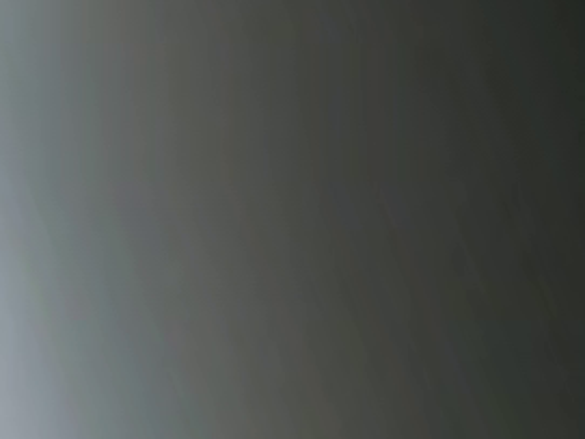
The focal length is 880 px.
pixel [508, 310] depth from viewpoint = 43 mm.
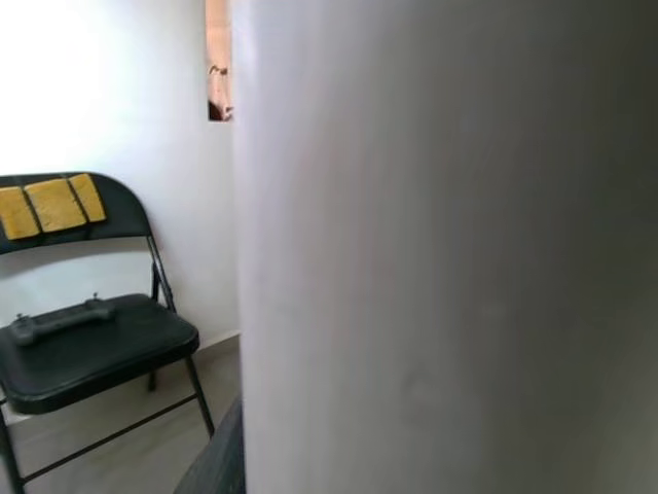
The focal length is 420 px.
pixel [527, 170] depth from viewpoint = 33 mm.
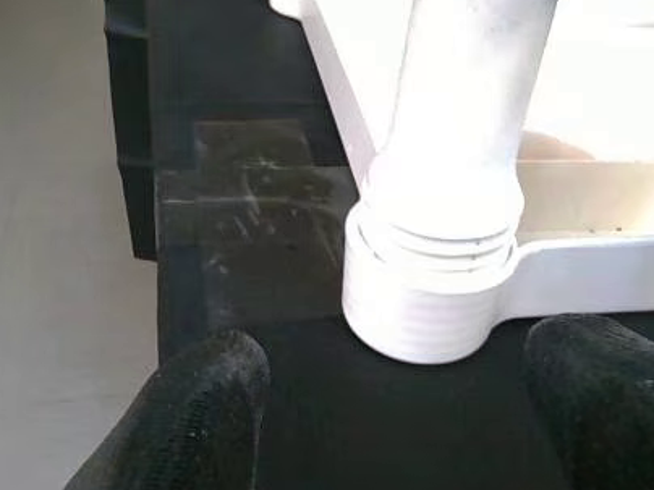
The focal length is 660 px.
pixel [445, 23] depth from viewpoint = 158 mm.
